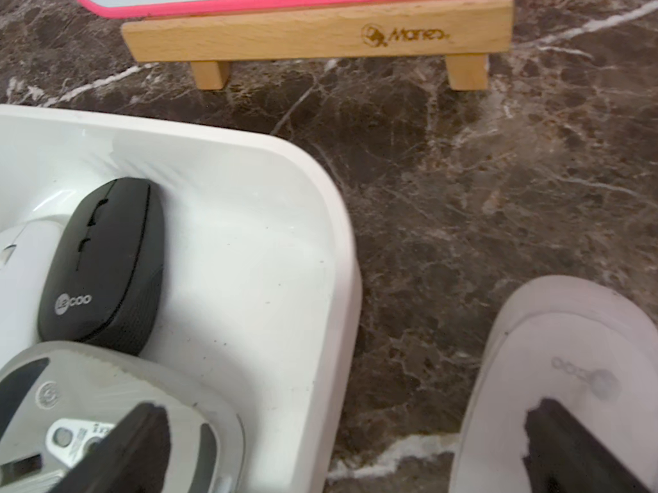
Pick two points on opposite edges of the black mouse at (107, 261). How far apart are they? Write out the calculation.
True span ~ 5.8 cm
Edge pixels: (54, 253), (163, 270)
Span in pixels = sqrt((163 - 54)**2 + (270 - 253)**2) = 110 px
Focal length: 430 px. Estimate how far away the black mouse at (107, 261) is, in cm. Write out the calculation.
Depth = focal length * true span / span in pixels = 430 * 5.8 / 110 = 22.7 cm
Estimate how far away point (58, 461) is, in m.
0.165
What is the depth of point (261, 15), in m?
0.199
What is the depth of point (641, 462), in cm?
13.3
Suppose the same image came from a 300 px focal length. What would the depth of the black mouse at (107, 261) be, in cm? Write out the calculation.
Depth = focal length * true span / span in pixels = 300 * 5.8 / 110 = 15.8 cm
